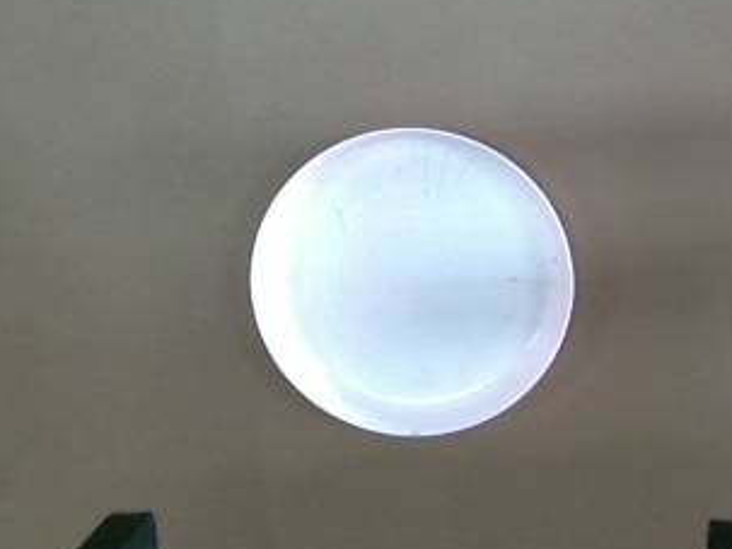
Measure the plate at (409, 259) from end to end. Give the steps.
Physical size: about 18.5 cm
Edge pixels: (252, 281), (573, 281)
Size in pixels = 573 - 252 = 321 px
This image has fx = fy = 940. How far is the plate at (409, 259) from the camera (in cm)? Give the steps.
Distance from the camera = focal length * physical size / size in pixels = 940 * 18.5 / 321 = 54.2 cm
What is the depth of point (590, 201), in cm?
54.6
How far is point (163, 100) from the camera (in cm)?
52.8
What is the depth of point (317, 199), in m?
0.537
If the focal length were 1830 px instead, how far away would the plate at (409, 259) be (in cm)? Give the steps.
Distance from the camera = focal length * physical size / size in pixels = 1830 * 18.5 / 321 = 105.5 cm
